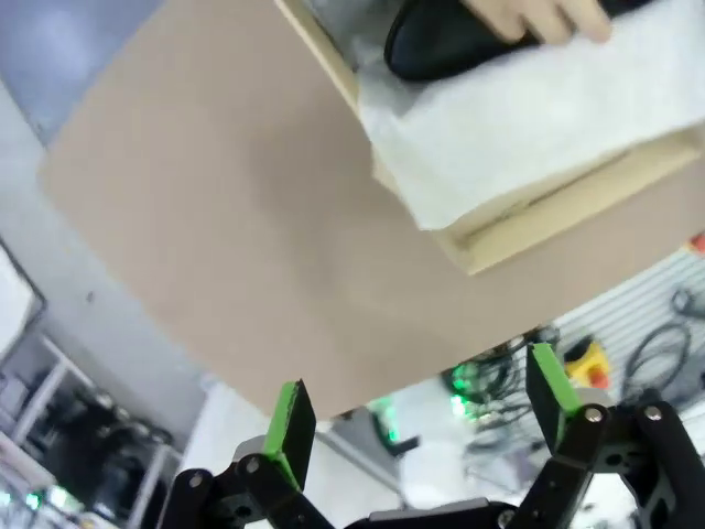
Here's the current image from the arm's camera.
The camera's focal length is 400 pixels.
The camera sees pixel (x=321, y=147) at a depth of 39 cm.
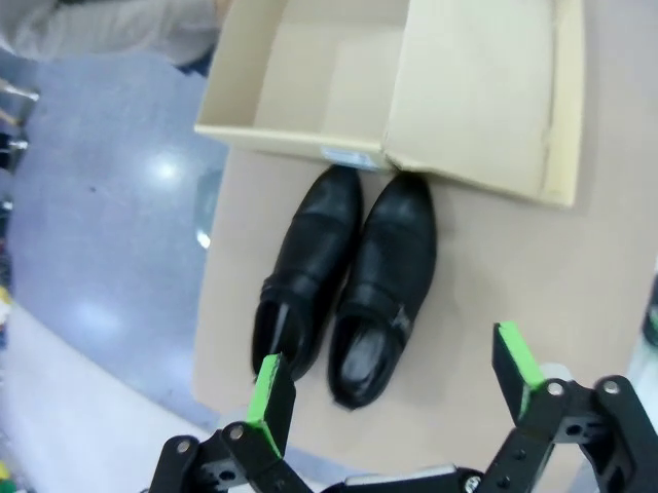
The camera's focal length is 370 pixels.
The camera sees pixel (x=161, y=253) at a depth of 162 cm.
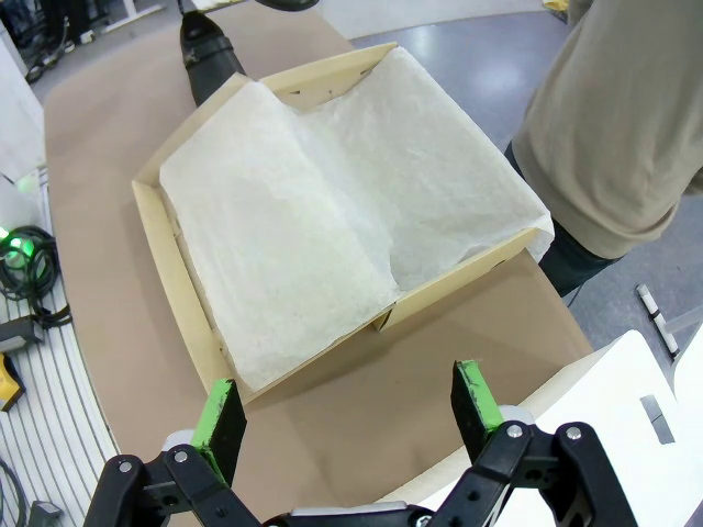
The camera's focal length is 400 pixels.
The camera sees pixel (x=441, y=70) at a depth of 188 cm.
